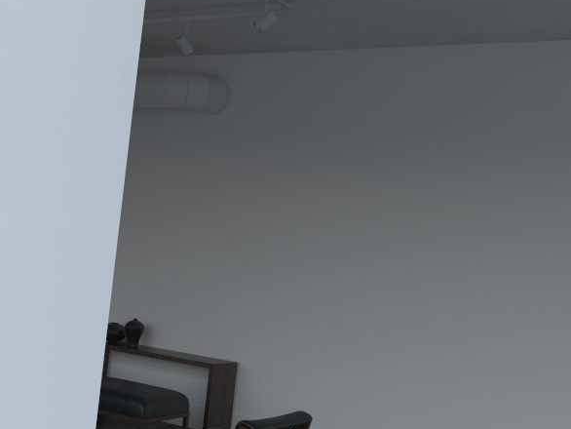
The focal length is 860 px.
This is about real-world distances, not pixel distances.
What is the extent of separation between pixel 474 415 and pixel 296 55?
3154mm

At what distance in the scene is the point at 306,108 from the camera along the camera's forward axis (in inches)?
280

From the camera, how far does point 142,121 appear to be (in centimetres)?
785

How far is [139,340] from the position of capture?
761 centimetres

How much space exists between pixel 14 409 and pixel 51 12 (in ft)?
1.34

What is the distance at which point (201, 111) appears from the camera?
757 cm

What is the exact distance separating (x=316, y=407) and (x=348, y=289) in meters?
0.95

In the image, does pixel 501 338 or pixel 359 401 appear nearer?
pixel 501 338

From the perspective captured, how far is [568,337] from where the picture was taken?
237 inches

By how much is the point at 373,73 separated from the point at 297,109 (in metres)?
0.70

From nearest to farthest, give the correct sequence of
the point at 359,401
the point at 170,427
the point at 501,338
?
the point at 501,338 < the point at 359,401 < the point at 170,427

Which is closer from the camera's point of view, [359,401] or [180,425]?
[359,401]

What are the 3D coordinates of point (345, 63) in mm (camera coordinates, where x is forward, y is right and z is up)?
(6993, 477, 1209)

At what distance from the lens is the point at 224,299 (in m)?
7.27

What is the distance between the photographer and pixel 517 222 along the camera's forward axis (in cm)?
626

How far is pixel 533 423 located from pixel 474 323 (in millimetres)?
774

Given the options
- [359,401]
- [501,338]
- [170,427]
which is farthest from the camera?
[170,427]

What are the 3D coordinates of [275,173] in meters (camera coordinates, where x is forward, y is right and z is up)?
(7.18, -0.09, 0.34)

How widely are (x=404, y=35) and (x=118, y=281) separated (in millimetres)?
3350

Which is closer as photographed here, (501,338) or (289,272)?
(501,338)

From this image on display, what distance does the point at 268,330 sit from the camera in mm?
7053

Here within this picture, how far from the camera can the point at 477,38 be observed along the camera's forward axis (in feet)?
21.0

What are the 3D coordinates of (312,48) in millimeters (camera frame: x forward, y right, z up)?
(7063, 215, 1353)
